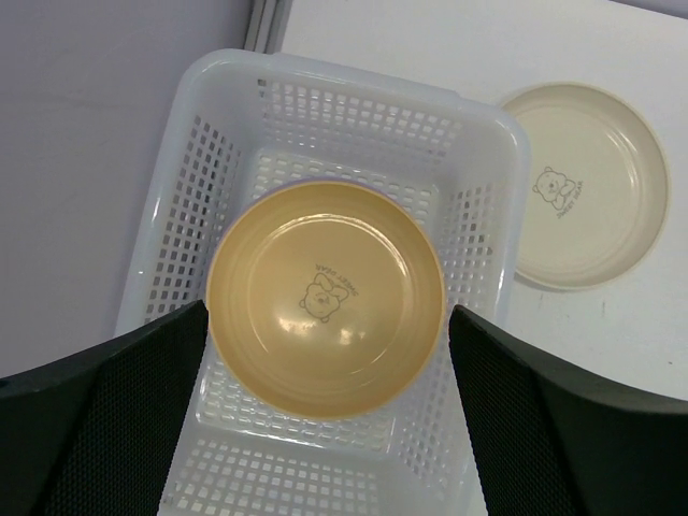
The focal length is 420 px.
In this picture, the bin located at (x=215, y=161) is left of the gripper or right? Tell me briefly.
Going by the photo, left.
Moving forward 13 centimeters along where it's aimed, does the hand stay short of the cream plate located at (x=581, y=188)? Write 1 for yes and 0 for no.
1
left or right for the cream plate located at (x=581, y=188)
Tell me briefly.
Looks like right.
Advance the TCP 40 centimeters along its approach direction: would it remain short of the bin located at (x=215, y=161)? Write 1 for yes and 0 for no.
0
